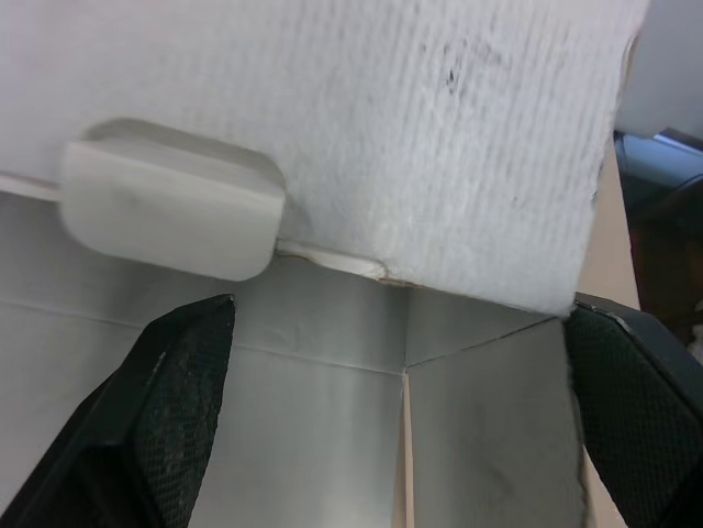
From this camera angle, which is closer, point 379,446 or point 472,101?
point 472,101

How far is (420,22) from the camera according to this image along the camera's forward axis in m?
0.07

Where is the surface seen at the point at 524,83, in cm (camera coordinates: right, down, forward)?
(2.9, -3.1, 7.2)

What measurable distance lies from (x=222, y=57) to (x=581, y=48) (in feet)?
0.20

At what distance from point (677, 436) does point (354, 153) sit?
0.06m

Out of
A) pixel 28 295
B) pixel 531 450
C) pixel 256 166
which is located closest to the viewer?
pixel 256 166

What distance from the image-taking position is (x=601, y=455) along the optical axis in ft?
0.24

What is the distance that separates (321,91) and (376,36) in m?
0.01

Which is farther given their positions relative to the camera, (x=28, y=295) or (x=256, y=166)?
(x=28, y=295)

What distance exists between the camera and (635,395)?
0.07 metres

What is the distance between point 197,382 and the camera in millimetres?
76

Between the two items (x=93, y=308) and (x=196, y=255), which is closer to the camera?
(x=196, y=255)

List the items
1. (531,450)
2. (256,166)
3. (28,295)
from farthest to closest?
1. (28,295)
2. (531,450)
3. (256,166)

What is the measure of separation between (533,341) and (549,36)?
0.06 m

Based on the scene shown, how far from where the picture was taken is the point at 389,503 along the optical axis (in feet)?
0.47

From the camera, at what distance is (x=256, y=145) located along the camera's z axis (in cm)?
6.6

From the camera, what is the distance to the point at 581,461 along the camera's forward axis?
0.248ft

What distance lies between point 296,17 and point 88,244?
0.147ft

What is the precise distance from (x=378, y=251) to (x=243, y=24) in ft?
0.13

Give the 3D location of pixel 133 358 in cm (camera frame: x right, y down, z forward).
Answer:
(-3.4, 1.4, 6.6)

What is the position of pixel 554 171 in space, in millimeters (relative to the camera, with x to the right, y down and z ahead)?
(35, -16, 75)

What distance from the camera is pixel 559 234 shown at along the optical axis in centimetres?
7.7

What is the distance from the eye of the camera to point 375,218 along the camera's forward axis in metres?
0.07
